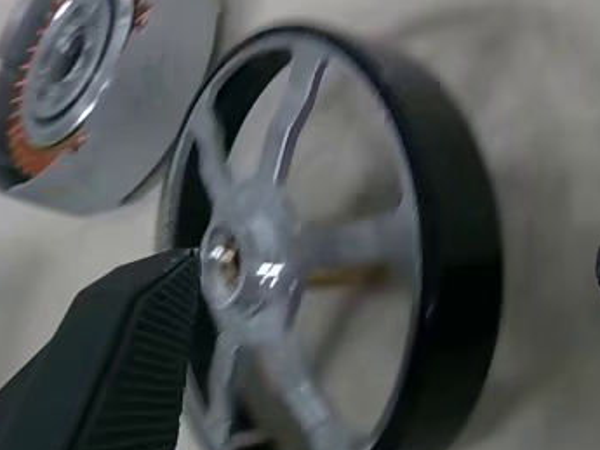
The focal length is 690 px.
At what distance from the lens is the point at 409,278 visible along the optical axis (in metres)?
0.096

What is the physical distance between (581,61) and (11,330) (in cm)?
19.9

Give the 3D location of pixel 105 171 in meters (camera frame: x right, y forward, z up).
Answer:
(-0.054, 0.191, 0.015)

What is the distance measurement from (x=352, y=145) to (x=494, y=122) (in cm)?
3.4

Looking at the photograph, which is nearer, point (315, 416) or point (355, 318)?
point (315, 416)

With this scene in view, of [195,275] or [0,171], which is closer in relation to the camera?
[195,275]

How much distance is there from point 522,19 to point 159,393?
0.098 metres

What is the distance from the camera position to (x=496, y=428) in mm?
112

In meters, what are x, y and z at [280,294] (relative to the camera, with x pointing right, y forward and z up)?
(-0.003, 0.113, -0.011)

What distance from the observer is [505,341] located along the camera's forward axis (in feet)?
0.381

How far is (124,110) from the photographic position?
181 millimetres

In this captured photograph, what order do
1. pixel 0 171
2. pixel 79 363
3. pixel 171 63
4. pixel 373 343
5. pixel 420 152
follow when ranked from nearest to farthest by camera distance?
1. pixel 79 363
2. pixel 420 152
3. pixel 373 343
4. pixel 171 63
5. pixel 0 171

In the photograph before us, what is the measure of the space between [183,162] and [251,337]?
0.160ft

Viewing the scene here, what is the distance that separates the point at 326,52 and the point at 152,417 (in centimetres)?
6.3

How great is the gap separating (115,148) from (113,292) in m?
0.113

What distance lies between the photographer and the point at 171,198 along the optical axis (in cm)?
15.4

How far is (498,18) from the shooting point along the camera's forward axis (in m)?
0.135

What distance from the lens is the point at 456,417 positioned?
10.4 cm

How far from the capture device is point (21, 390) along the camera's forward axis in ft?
0.219

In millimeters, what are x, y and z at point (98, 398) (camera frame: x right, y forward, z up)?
(-19, 65, -16)

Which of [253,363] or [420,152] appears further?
[253,363]

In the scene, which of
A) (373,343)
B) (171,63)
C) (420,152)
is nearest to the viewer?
(420,152)

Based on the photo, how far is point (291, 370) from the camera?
112mm
